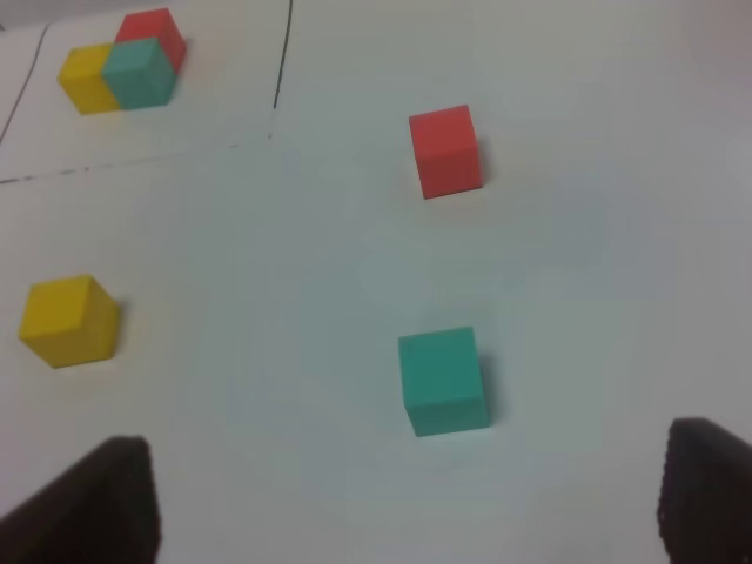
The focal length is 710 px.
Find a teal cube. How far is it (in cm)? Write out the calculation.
Position in the image: (442, 382)
Opposite edges: (434, 333), (450, 431)
Size in the image = √((450 − 434)² + (431 − 333)²) = 99 px
True size ≈ 5.1 cm
Depth = focal length × true size / size in the image = 710 × 5.1 / 99 = 36.6 cm
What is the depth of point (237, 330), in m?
0.433
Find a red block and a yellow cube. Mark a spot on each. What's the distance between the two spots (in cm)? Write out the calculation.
Red block: pixel (444, 143), depth ≈ 45.0 cm
Yellow cube: pixel (72, 317), depth ≈ 41.3 cm
Offset in the image plane ≈ 24.5 cm
Depth offset = 45.0 − 41.3 = 3.7 cm
Distance = √(offset in the image plane² + depth offset²) = √(24.5² + 3.7²) = 24.8 cm
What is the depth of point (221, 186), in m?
0.519
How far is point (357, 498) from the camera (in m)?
0.354
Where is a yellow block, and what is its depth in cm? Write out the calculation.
Position in the image: (82, 81)
Opposite edges: (83, 47), (91, 113)
Size in the image = √((91 − 83)² + (113 − 47)²) = 66 px
True size ≈ 5.4 cm
Depth = focal length × true size / size in the image = 710 × 5.4 / 66 = 58.1 cm
